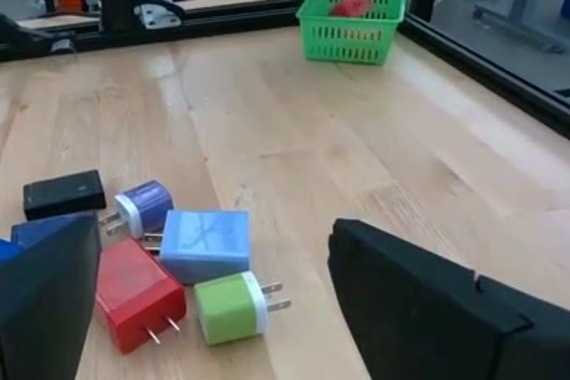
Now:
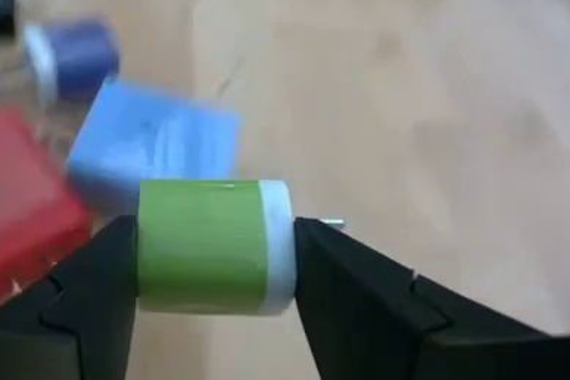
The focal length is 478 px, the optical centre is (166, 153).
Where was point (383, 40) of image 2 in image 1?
[334, 150]
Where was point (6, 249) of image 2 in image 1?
[142, 303]
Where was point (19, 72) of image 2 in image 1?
[116, 221]
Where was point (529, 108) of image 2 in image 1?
[442, 167]
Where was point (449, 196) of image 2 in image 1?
[396, 232]
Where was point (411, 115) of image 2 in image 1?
[362, 190]
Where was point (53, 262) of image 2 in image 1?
[166, 308]
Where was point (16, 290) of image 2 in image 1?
[150, 330]
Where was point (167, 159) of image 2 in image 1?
[213, 243]
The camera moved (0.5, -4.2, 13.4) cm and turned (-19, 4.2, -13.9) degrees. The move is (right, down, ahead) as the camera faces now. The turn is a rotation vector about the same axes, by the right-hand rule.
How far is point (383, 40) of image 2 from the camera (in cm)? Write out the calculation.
Same point in image 1: (334, 150)
Lens distortion: small
With the camera's turn undone = (334, 150) rotated by (19, -4.2, 13.9) degrees = (317, 27)
Parallax in x = 317 - 383 = -66 px
Pixels from centre = 317 - 166 = 151 px
Depth = (focal length · move right - pixels from centre · move ahead) / parallax = (478 · 0.5 - 151 · 13.4) / (-66) = (239 - 2023.4) / (-66) = -1784.4 / (-66) = 27.0 cm
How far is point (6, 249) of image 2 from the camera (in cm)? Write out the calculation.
Same point in image 1: (142, 303)
Lens distortion: small
With the camera's turn undone = (142, 303) rotated by (19, -4.2, 13.9) degrees = (93, 128)
Parallax in y = 128 - 249 = -121 px
Pixels from centre = 128 - 153 = -25 px
Depth = (focal length · move down - pixels from centre · move ahead) / parallax = (478 · (-4.2) - (-25) · 13.4) / (-121) = (-2007.6 - (-335)) / (-121) = -1672.6 / (-121) = 13.8 cm
